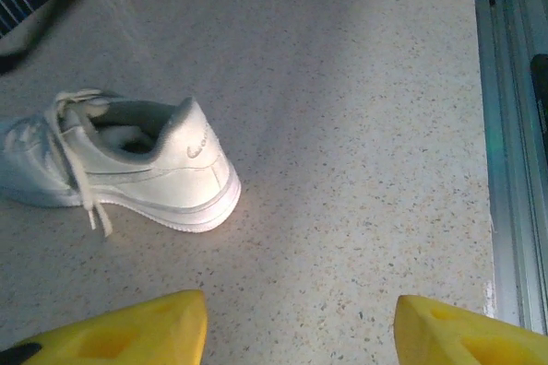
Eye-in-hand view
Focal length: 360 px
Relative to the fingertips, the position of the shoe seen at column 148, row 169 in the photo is higher.
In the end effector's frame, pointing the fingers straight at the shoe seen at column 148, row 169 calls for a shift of 110 millimetres left and 36 millimetres down.
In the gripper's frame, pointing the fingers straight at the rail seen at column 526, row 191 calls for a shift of 205 millimetres right and 82 millimetres down.
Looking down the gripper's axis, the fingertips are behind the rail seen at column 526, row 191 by 222 millimetres.
